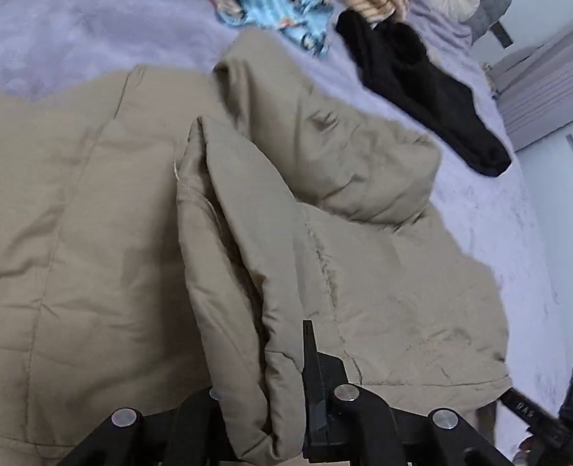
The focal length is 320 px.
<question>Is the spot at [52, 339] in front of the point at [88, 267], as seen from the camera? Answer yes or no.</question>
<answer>Yes.</answer>
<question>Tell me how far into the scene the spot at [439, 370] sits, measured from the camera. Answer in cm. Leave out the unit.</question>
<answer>21.4</answer>
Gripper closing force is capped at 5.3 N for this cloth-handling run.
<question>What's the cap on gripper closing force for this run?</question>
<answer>The closing force is capped at 5.3 N.</answer>
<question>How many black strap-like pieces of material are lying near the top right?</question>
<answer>Just one.</answer>
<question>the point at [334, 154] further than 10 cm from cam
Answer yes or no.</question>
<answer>Yes.</answer>
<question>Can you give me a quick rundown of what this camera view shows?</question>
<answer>A black gripper at the bottom edge is holding up a pinched fold of khaki-beige fabric, with more of the same cloth spread over a pale surface and a black piece of material near the top right.</answer>
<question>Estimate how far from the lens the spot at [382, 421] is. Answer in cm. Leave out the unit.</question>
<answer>6.4</answer>
